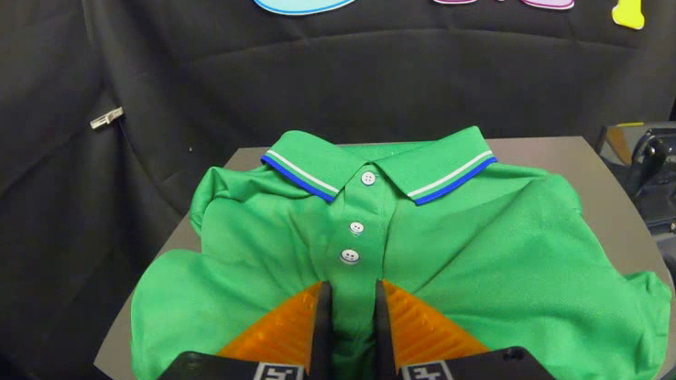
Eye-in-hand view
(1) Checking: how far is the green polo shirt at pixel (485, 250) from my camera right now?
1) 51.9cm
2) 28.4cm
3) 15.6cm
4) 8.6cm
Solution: 3
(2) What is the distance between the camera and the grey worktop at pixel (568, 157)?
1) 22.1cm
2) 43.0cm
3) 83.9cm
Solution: 1
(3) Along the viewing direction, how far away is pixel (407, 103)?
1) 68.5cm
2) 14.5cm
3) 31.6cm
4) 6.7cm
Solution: 1
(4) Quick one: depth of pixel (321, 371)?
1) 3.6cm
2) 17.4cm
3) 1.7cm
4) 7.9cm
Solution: 4
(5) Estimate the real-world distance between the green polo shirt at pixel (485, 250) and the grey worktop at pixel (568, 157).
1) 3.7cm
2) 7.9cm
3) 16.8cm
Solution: 3
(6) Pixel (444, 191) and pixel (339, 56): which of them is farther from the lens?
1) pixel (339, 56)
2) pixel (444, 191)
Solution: 1
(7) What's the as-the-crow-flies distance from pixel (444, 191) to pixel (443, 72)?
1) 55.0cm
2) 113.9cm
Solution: 1
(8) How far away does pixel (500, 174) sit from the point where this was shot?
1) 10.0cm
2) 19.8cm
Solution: 2
